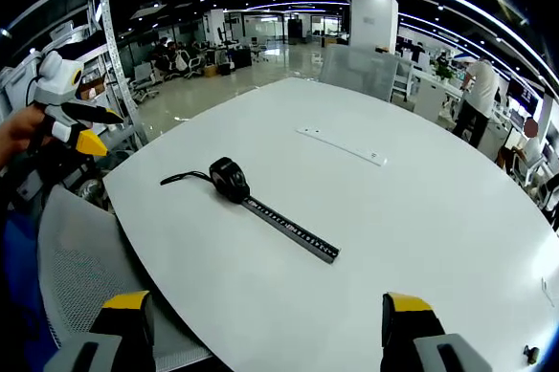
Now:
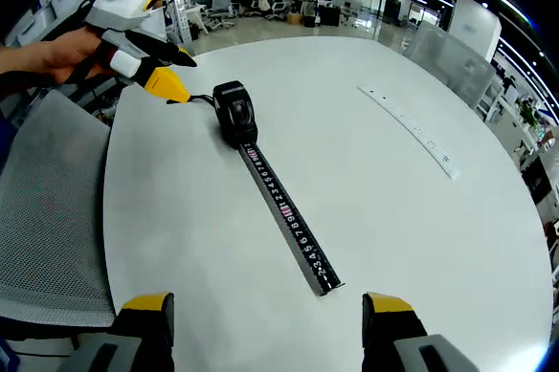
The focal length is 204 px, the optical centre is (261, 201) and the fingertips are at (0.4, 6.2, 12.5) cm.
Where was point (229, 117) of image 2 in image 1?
[231, 184]
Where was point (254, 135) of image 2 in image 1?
[248, 190]
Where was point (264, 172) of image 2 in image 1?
[266, 211]
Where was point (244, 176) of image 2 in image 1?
[253, 218]
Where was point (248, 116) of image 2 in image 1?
[243, 180]
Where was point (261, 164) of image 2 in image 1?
[261, 207]
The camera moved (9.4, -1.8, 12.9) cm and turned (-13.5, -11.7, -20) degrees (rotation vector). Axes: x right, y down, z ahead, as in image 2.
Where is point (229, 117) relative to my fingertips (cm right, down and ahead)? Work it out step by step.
Same point in image 1: (231, 184)
Lens distortion: small
With the camera's turn undone = (231, 184) rotated by (13.5, 11.7, 20) degrees = (288, 132)
Disparity in x = 288 - 229 = 59 px
Pixels from centre = 288 - 261 = 27 px
Depth = (focal length × move right - pixels from centre × move ahead) / disparity = (204 × 9.4 - 27 × 12.9) / 59 = (1917.6 - 348.3) / 59 = 1569.3 / 59 = 26.6 cm
Right of the camera ≈ -4.5 cm
Down from the camera ≈ -11.8 cm
From the fingertips = (right, down, depth) - fingertips = (-4.5, -11.8, 26.6) - (0.4, 6.2, 12.5) = (-4.9, -18.0, 14.1) cm
Is that point where the fingertips would close? no
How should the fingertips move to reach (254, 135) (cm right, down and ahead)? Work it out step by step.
Same point in image 1: (248, 190)
Lens distortion: small
With the camera's turn undone = (248, 190) rotated by (13.5, 11.7, 20) degrees = (303, 144)
Disparity in x = 303 - 254 = 49 px
Pixels from centre = 303 - 261 = 42 px
Depth = (focal length × move right - pixels from centre × move ahead) / disparity = (204 × 9.4 - 42 × 12.9) / 49 = (1917.6 - 541.8) / 49 = 1375.8 / 49 = 28.1 cm
Right of the camera ≈ -1.1 cm
Down from the camera ≈ -9.5 cm
From the fingertips = (right, down, depth) - fingertips = (-1.1, -9.5, 28.1) - (0.4, 6.2, 12.5) = (-1.5, -15.7, 15.6) cm
Is that point where the fingertips would close? no
